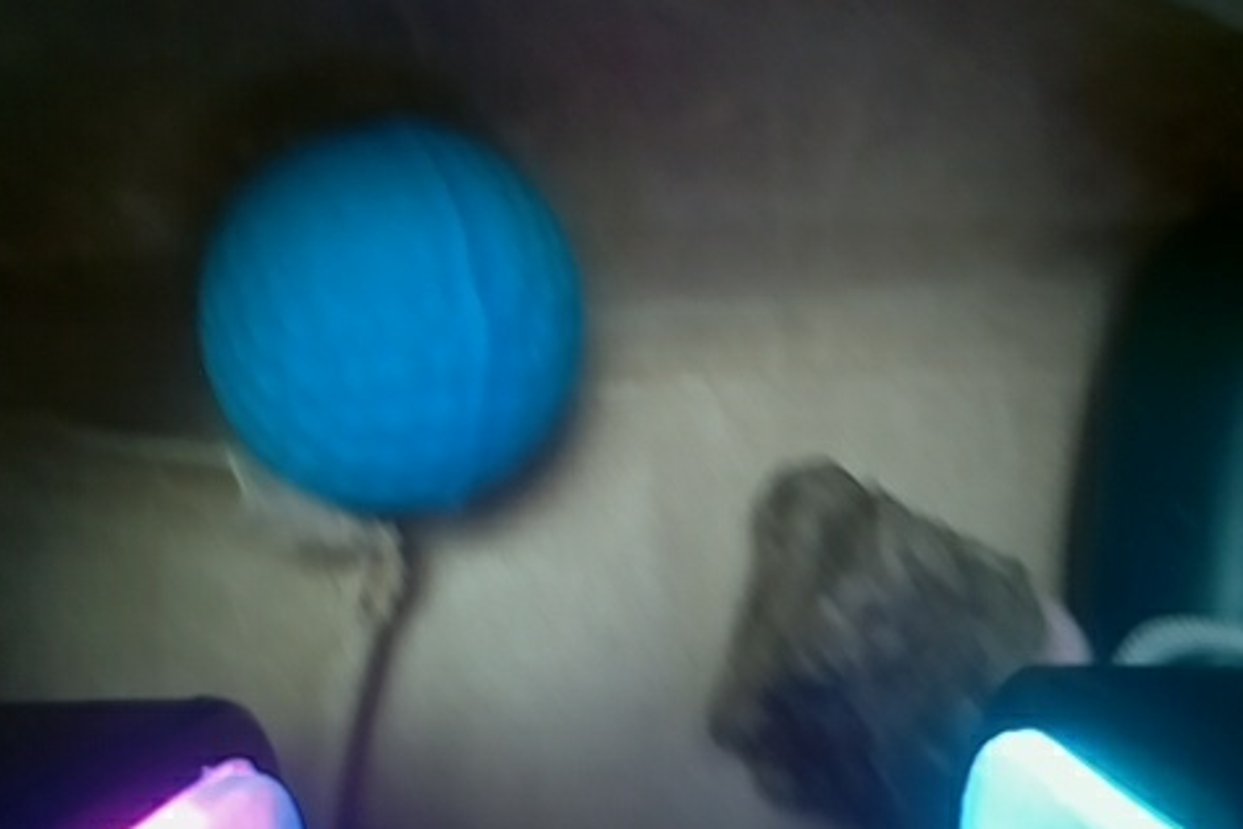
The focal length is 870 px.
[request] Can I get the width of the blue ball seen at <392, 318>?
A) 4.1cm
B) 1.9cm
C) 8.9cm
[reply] A) 4.1cm
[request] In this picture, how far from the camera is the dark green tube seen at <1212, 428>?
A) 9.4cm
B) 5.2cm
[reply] A) 9.4cm
